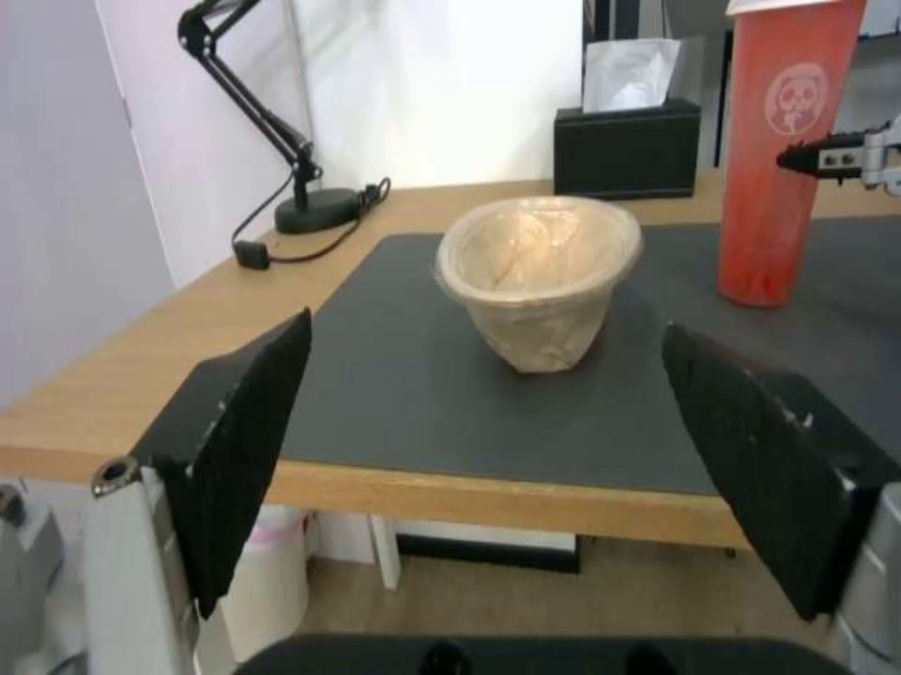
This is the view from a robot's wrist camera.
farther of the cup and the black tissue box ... The black tissue box
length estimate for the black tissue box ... 19.6 centimetres
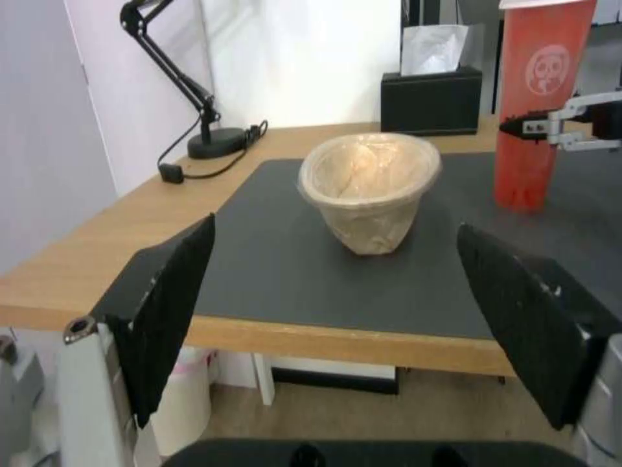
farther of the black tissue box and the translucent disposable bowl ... The black tissue box
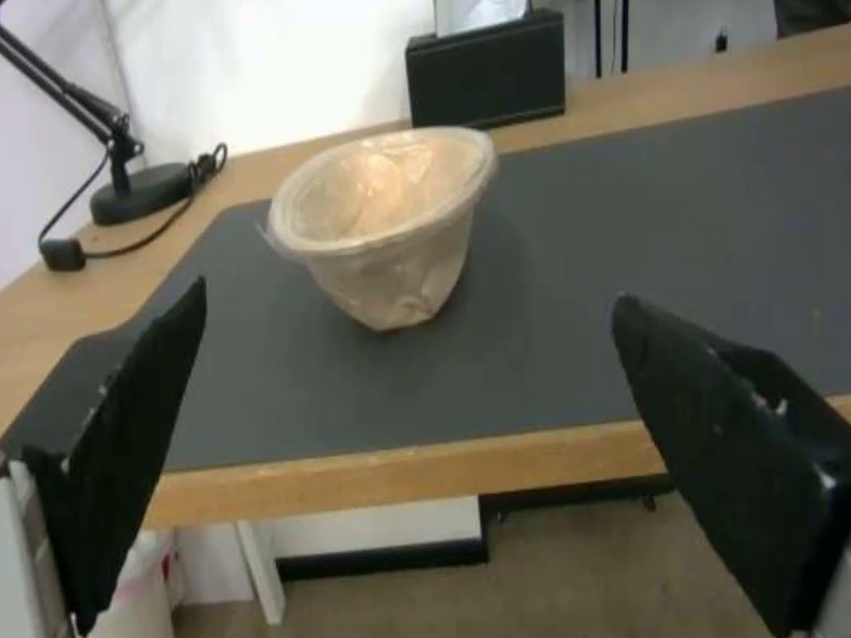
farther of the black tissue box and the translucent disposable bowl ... The black tissue box
